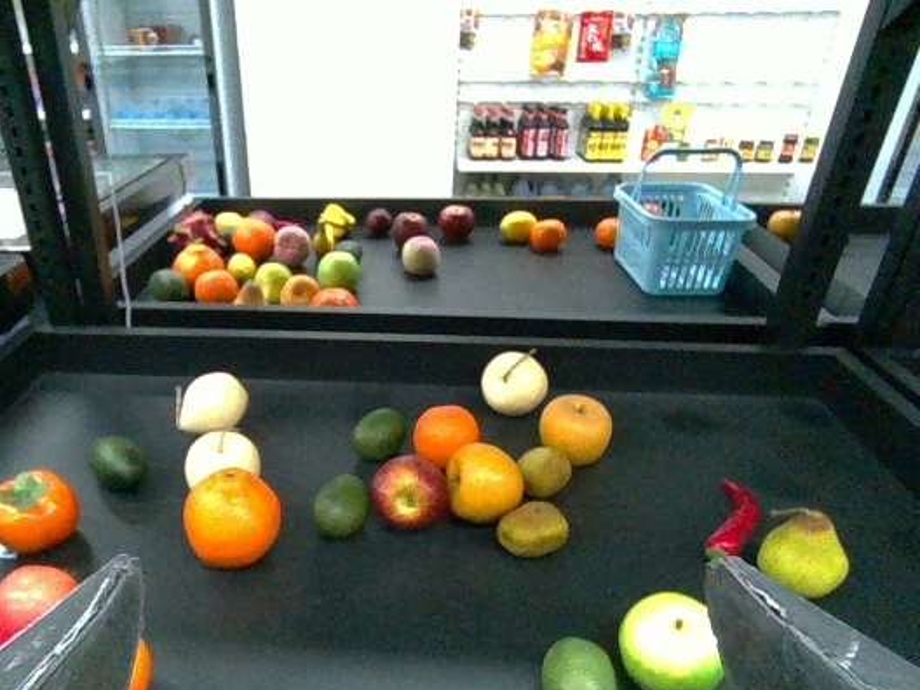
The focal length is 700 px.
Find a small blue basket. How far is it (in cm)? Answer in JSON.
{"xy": [678, 253], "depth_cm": 128.5}
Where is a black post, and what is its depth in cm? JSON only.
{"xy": [875, 79], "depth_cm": 79.5}
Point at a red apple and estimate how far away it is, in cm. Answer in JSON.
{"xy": [35, 588], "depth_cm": 59.3}
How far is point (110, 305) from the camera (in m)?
1.095
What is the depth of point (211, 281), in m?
1.272
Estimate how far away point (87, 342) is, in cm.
105.8
